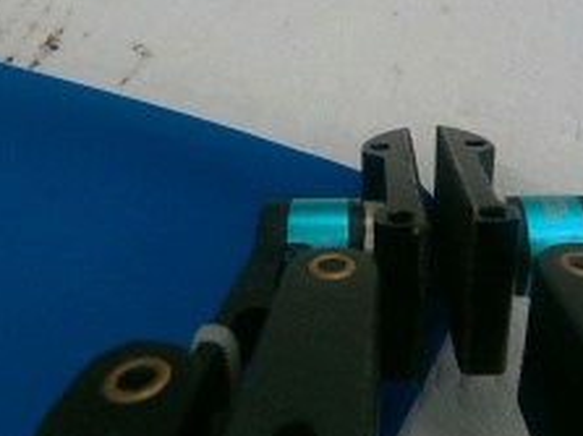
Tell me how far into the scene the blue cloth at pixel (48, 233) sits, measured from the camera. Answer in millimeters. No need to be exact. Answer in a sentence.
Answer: Seen from the camera, the blue cloth at pixel (48, 233) lies at a depth of 140 millimeters.
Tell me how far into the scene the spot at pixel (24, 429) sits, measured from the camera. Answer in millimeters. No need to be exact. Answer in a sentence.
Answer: Seen from the camera, the spot at pixel (24, 429) lies at a depth of 110 millimeters.
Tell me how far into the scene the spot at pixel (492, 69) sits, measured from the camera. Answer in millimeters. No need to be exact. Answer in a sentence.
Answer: Seen from the camera, the spot at pixel (492, 69) lies at a depth of 126 millimeters.
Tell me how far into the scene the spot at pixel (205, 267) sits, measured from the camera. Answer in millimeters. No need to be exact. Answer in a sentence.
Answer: Seen from the camera, the spot at pixel (205, 267) lies at a depth of 113 millimeters.
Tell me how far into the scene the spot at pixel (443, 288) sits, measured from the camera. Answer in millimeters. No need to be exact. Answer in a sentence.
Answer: Seen from the camera, the spot at pixel (443, 288) lies at a depth of 94 millimeters.
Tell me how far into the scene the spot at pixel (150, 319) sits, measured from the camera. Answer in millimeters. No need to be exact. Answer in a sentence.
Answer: Seen from the camera, the spot at pixel (150, 319) lies at a depth of 111 millimeters.
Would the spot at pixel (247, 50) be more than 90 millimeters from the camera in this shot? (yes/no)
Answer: yes
